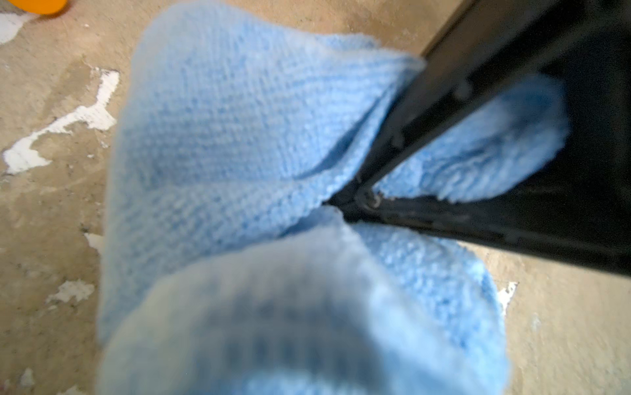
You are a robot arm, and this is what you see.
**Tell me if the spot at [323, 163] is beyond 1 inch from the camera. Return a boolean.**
True

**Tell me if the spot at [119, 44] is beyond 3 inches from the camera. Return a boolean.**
True

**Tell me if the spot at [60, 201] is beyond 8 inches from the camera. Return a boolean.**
False

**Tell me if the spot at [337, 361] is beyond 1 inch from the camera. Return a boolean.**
True

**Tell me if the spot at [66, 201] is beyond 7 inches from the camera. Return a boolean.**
False

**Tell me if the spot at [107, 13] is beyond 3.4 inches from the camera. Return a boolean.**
True

